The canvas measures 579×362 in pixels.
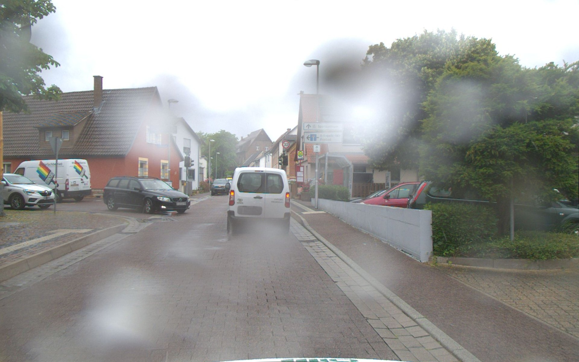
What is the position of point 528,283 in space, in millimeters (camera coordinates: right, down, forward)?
(3314, 1423, 6889)

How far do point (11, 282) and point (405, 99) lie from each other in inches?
791

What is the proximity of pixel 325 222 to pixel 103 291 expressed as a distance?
9812mm

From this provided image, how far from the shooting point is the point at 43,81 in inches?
539

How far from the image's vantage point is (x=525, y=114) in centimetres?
861

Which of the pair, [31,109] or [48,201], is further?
[48,201]

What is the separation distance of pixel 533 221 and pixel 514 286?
417 centimetres

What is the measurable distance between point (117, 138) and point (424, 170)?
2917 cm

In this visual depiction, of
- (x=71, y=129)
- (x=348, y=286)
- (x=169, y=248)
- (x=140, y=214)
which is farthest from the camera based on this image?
(x=71, y=129)

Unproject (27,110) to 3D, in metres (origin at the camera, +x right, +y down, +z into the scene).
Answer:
(-7.79, -1.87, 14.23)

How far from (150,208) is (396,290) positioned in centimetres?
1557

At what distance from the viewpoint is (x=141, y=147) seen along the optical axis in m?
35.2

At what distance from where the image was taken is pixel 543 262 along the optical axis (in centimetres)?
827

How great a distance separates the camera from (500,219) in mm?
8267

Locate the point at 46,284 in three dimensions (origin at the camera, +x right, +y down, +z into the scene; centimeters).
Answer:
(-363, 149, 715)

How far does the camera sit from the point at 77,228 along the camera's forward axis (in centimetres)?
1276

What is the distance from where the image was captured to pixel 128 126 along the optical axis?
1378 inches

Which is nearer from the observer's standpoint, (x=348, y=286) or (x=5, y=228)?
(x=348, y=286)

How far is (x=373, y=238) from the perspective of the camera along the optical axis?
37.8 ft

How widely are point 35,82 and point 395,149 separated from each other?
16752 mm

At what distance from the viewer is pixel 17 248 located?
9.22m

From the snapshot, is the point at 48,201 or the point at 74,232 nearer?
the point at 74,232

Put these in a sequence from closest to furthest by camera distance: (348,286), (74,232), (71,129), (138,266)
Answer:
(348,286) → (138,266) → (74,232) → (71,129)
